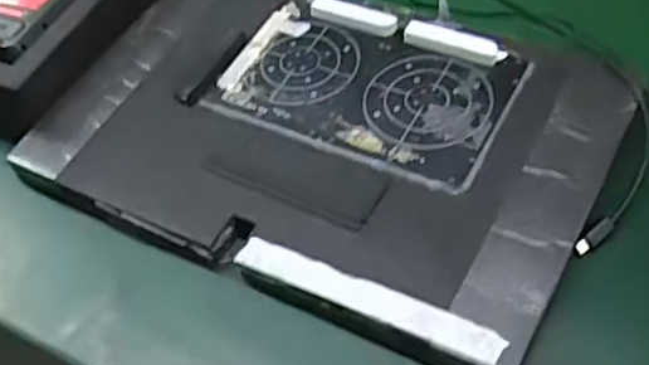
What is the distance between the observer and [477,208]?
0.476 meters

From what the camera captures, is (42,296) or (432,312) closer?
(432,312)

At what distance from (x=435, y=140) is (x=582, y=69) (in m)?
0.122

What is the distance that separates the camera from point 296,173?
1.616 ft

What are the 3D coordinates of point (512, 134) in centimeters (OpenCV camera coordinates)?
(12.6, -3.2, 50.3)

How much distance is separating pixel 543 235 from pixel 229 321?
20.6 centimetres

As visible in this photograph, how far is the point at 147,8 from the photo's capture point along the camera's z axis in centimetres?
62.3

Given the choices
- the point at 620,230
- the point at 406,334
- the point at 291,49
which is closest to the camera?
the point at 406,334

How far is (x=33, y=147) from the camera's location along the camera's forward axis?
543 mm

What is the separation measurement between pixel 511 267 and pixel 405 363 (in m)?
0.086

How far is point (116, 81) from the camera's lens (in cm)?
57.6

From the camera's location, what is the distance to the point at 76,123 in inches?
21.74

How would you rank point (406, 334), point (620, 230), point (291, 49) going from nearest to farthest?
1. point (406, 334)
2. point (620, 230)
3. point (291, 49)

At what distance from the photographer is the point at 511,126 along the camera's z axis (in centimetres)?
50.6

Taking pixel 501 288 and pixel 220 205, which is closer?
pixel 501 288

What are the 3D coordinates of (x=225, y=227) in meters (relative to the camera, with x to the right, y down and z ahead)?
(-0.065, 0.030, 0.484)

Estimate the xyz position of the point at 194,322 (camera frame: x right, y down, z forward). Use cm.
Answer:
(-8.5, 9.1, 47.6)

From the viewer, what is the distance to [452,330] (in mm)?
426

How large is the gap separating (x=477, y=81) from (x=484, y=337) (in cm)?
19.9

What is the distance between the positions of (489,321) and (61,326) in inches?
10.73

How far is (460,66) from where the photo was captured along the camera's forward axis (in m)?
0.548

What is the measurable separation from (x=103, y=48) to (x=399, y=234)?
29.1 centimetres

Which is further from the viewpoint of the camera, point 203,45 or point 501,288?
point 203,45
